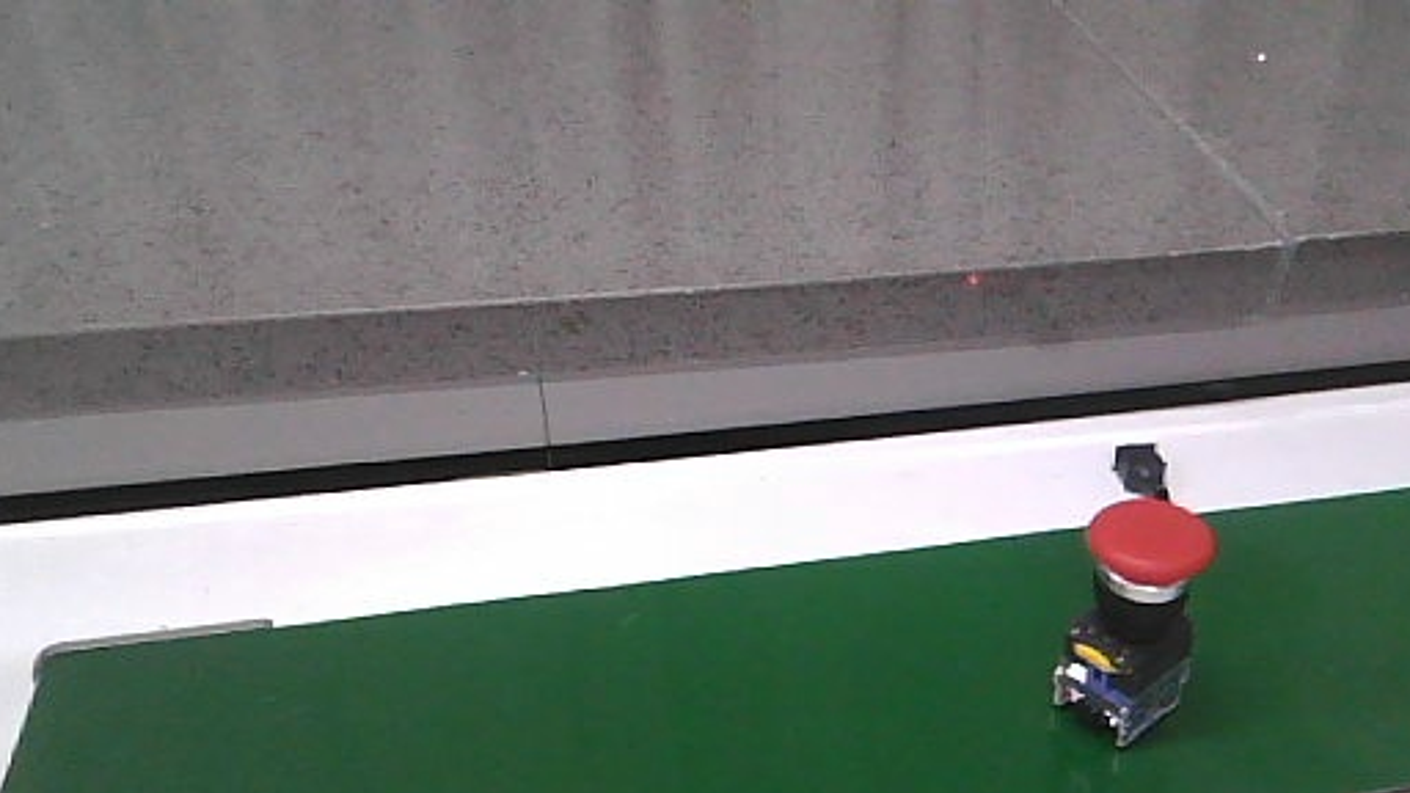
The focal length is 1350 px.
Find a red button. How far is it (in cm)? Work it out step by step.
Pixel: (1152, 543)
Opposite edges: (1089, 542), (1215, 542)
Span in the image = 1215 − 1089 = 126 px
Real span ≈ 3.7 cm
Depth = focal length × real span / span in the image = 1350 × 3.7 / 126 = 39.6 cm
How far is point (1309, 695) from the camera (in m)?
0.460
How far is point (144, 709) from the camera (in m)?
0.452
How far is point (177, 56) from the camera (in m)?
0.830
